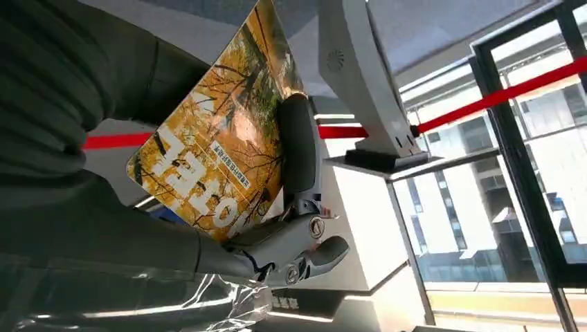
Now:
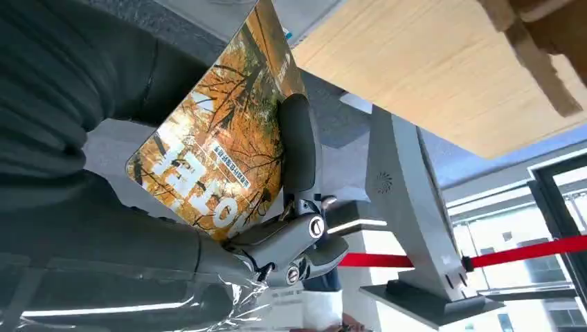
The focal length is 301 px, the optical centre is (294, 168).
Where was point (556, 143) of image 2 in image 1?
[496, 15]
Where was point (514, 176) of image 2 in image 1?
[458, 54]
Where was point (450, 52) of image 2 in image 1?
out of view
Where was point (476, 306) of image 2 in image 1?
[421, 160]
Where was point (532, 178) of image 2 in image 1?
[473, 54]
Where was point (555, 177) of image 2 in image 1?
[493, 51]
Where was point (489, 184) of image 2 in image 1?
[435, 65]
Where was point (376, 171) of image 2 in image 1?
[328, 50]
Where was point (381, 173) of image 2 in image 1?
[334, 51]
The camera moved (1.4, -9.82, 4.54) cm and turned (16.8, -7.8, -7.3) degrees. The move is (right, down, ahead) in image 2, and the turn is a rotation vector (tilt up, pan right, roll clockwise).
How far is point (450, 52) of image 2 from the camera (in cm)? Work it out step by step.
Same point in image 1: out of view, so can't triangulate
Depth: about 25.3 cm
